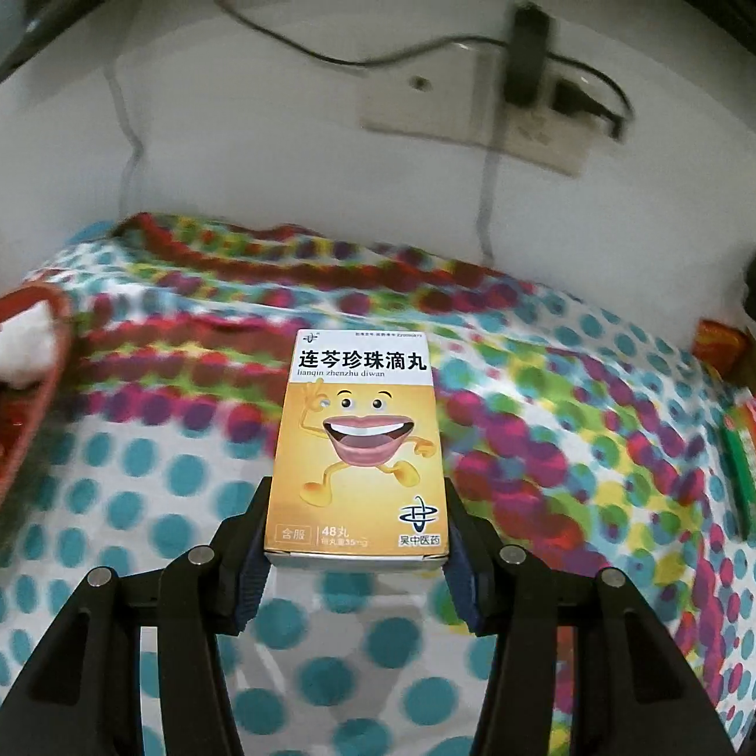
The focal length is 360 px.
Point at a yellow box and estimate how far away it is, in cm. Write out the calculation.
Location: (357, 473)
Opposite edges: (277, 447), (441, 451)
Size in pixels = √((441 - 277)² + (451 - 447)²) = 164 px
Real size ≈ 5.0 cm
Depth = focal length × real size / size in pixels = 360 × 5.0 / 164 = 11.0 cm
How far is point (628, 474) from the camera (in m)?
0.17
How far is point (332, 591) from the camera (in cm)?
14.2
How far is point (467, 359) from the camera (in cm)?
22.0
